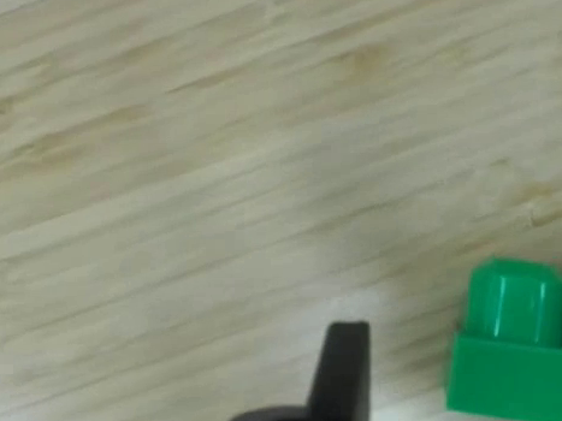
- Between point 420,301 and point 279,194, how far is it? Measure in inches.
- Looks like 2.0 inches.
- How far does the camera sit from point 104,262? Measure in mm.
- Its depth is about 268 millimeters.
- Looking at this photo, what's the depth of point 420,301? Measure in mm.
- Somewhere near 253 millimeters.
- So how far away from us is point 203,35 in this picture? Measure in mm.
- Looks like 257 millimeters.
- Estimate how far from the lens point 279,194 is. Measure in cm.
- Looks like 25.7 centimeters.
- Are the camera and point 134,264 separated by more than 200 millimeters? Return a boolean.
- true
